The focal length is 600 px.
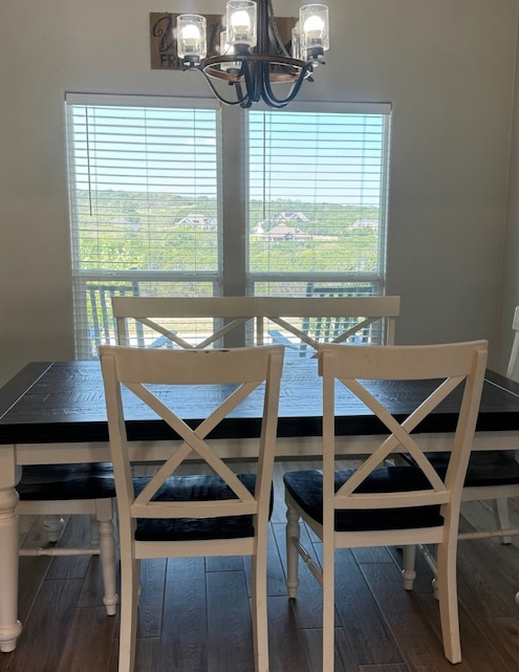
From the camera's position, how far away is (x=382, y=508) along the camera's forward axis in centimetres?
178

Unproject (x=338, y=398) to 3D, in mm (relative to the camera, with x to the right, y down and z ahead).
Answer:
(255, 204, 1952)

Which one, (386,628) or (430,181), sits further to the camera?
(430,181)

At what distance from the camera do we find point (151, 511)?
1.66m

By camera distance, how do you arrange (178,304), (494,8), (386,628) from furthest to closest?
(494,8) → (178,304) → (386,628)

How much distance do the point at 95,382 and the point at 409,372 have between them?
1138 mm

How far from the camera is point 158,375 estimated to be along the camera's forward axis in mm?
1505

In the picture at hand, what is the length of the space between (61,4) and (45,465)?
2511 mm

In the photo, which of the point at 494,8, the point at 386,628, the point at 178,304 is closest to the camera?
the point at 386,628

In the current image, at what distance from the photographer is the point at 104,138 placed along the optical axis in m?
3.36

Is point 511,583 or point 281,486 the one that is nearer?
point 511,583

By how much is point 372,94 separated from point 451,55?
0.51 metres

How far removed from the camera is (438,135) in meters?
3.52

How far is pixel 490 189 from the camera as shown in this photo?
11.8ft

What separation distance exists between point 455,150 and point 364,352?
8.07 feet

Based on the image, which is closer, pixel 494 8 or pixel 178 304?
pixel 178 304

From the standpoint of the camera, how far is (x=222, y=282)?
3.55 meters

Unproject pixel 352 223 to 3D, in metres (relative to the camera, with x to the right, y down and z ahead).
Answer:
(0.56, -0.67, 3.59)

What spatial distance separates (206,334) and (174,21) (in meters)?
1.75

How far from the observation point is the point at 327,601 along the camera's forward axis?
176cm

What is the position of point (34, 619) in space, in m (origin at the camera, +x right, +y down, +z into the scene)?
(-0.75, 0.94, 2.01)

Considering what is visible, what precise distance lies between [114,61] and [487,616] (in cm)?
317

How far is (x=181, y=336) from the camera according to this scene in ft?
11.7
